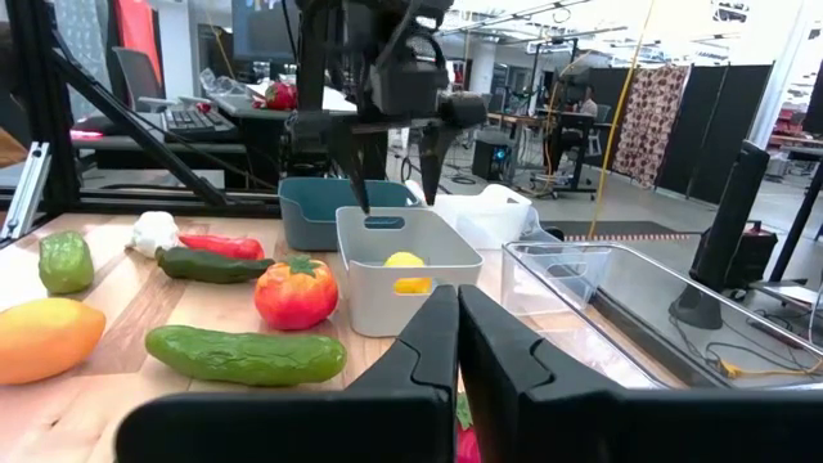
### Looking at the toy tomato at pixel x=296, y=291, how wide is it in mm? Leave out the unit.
74

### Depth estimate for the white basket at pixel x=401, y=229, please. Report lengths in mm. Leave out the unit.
581

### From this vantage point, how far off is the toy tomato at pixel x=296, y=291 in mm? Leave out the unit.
392

